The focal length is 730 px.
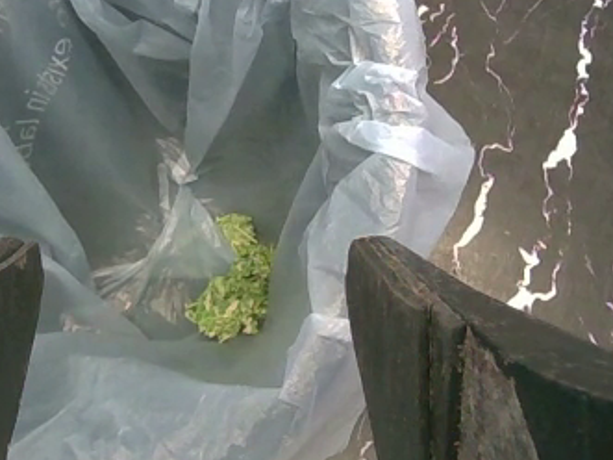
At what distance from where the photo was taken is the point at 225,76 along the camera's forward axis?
28.8 cm

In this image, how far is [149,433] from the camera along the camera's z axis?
0.192 meters

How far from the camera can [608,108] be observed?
1.535 feet

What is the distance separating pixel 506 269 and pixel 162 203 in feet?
0.694

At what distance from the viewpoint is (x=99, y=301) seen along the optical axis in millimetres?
395

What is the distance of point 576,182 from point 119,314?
0.290m

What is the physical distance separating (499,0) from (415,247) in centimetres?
33.0

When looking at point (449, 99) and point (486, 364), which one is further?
point (449, 99)

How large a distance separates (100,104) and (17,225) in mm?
73

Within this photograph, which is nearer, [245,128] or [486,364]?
[486,364]

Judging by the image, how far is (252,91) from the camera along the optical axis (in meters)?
0.296

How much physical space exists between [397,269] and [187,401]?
3.73 inches

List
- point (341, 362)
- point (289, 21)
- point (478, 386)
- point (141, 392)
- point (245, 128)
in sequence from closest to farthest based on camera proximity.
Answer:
point (478, 386) → point (341, 362) → point (141, 392) → point (289, 21) → point (245, 128)

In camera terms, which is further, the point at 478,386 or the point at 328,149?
the point at 328,149

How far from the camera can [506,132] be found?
46.8 cm

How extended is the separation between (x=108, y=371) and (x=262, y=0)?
0.130 meters

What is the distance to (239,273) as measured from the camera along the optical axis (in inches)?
17.50

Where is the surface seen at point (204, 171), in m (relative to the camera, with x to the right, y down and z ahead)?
(-0.059, -0.034, 0.416)

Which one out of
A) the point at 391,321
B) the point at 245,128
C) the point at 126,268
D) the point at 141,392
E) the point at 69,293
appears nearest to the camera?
the point at 391,321

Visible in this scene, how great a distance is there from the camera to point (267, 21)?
241mm

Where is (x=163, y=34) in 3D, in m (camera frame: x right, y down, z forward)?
(-0.061, -0.083, 0.301)

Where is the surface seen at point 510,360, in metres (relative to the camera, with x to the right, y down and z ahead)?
(0.022, 0.014, 0.084)

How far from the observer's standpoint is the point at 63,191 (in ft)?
1.266
